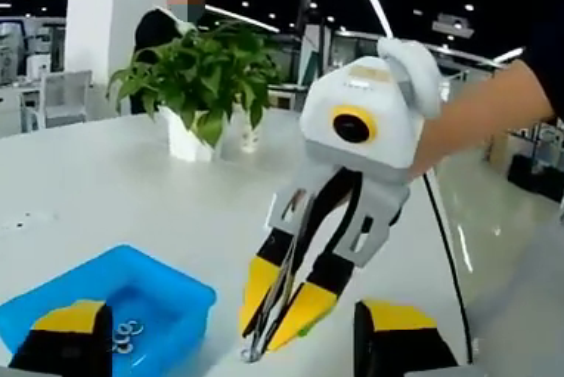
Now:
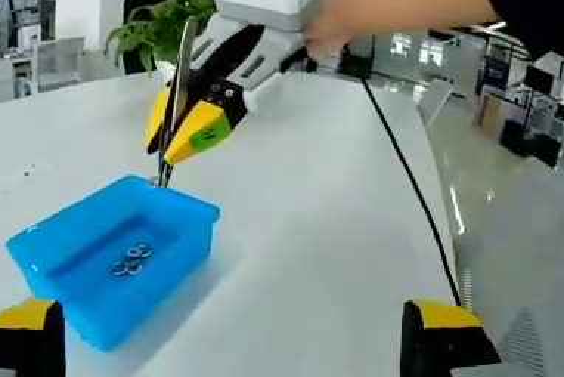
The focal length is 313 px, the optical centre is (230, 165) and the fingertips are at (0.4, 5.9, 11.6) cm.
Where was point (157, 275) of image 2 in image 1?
[149, 356]
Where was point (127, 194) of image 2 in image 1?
[120, 264]
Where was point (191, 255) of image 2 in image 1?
[185, 337]
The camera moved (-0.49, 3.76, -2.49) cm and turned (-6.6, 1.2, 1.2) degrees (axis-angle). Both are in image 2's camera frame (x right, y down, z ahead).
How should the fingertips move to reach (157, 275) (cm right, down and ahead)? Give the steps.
Same point in image 1: (149, 356)
Lens distortion: too large to triangulate
Depth ≈ 22.6 cm
Right of the camera ≈ -5.7 cm
Down from the camera ≈ 8.5 cm
From the fingertips = (right, down, depth) - fingertips = (-5.7, 8.5, 22.6) - (0.4, 5.9, 11.6) = (-6.1, 2.6, 11.0) cm
Between the fingers? no
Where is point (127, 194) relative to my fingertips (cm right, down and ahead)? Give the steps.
Same point in image 1: (120, 264)
Lens distortion: too large to triangulate
Depth ≈ 33.2 cm
Right of the camera ≈ -11.4 cm
Down from the camera ≈ 3.1 cm
From the fingertips = (right, down, depth) - fingertips = (-11.4, 3.1, 33.2) - (0.4, 5.9, 11.6) = (-11.8, -2.8, 21.6) cm
Between the fingers? no
